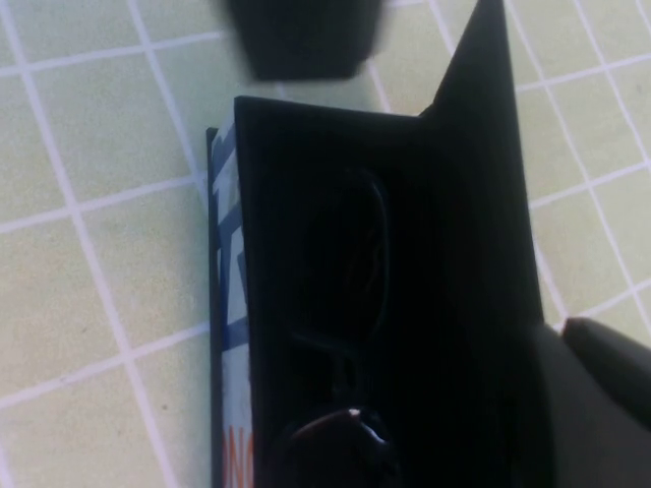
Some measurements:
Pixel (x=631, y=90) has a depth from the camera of 27.7 centimetres.
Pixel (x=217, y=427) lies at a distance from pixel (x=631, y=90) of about 22.9 centimetres.
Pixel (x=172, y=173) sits 20.0 centimetres from the camera.
